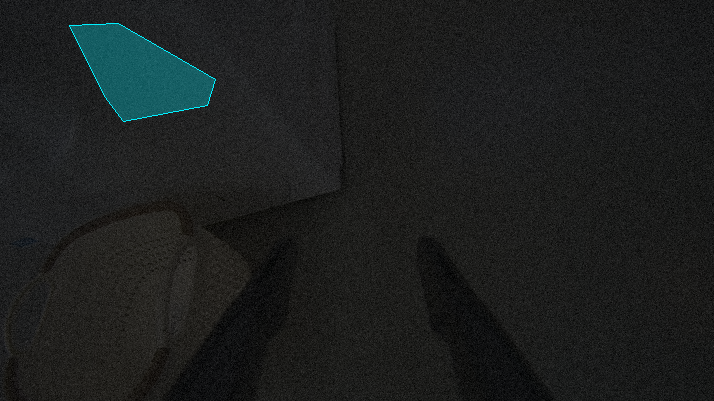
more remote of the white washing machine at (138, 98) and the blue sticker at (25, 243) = the blue sticker
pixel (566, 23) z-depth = 405 mm
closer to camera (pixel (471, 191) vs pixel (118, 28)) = pixel (118, 28)
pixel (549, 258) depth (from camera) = 310 mm
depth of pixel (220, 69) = 227 mm
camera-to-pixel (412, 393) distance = 307 mm
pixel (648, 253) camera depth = 282 mm
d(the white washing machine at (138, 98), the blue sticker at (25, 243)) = 464 mm
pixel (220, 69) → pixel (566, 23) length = 454 mm
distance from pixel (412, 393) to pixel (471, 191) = 229 mm
